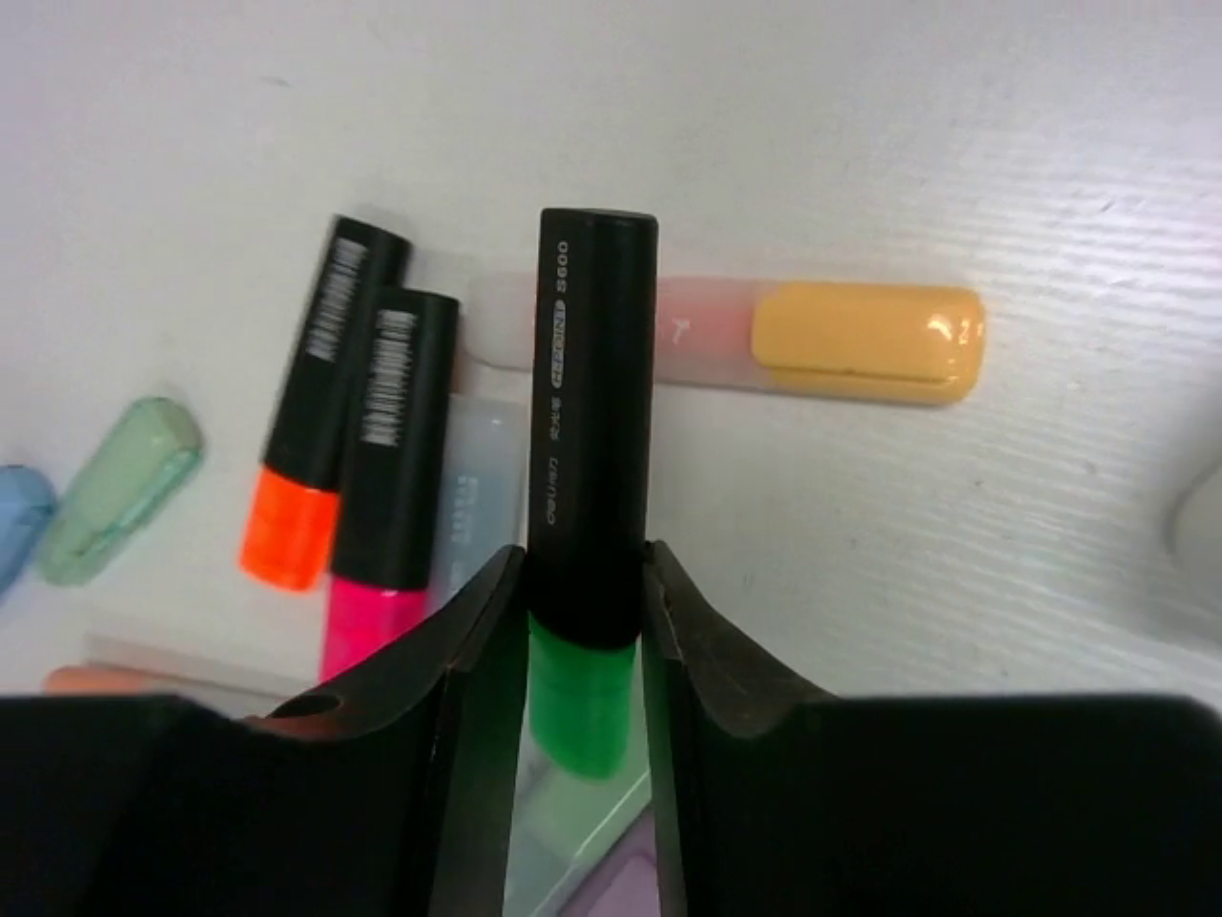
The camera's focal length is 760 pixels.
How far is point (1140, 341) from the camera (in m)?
0.148
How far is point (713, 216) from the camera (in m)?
0.177
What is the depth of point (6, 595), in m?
0.281
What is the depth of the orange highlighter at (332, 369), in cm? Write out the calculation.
Real span ~ 10.5 cm
Edges: (274, 585), (371, 226)
Span in the image = sqrt((371 - 274)**2 + (585 - 226)**2) = 372 px
Distance from the camera = focal length * real span / span in the image = 760 * 10.5 / 372 = 21.5 cm
